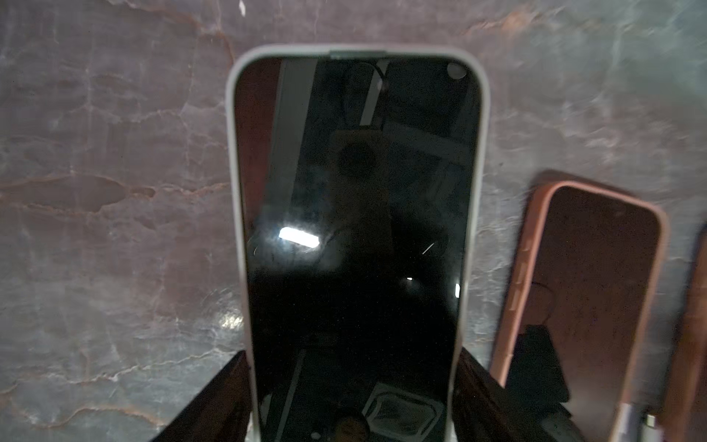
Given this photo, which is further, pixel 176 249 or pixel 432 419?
pixel 176 249

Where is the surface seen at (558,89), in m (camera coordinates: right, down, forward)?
(0.115, -0.067, 0.137)

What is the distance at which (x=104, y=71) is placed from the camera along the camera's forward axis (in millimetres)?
116

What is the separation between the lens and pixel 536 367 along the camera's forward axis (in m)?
0.131

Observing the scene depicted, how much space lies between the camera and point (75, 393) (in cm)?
12.0

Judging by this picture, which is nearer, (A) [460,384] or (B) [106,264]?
(A) [460,384]

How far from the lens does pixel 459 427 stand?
0.275 feet

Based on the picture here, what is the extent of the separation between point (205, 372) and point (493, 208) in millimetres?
170

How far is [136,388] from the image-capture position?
0.402 feet

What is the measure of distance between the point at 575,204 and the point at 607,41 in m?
0.091

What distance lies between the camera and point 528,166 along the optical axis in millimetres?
136

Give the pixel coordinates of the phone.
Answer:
(355,229)

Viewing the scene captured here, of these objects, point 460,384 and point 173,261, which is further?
point 173,261

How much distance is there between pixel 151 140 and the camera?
0.119 meters

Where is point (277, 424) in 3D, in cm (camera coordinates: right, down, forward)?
(-2.4, 6.2, 8.0)

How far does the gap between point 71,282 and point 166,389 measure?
66 millimetres

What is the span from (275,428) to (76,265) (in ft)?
0.397

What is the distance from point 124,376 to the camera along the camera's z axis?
122 mm
